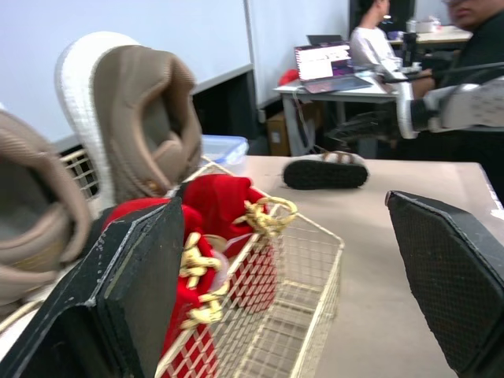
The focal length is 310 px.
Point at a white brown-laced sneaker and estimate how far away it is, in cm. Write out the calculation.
Pixel: (339, 169)
Opposite edges: (283, 171), (367, 169)
Apparent span = √((367 − 283)² + (171 − 169)²) = 84 px
Physical span ≈ 14.7 cm
Depth = focal length × physical span ÷ apparent span = 310 × 14.7 ÷ 84 = 54.2 cm
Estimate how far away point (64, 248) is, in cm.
18.5
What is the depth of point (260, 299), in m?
0.326
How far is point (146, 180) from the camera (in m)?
0.230
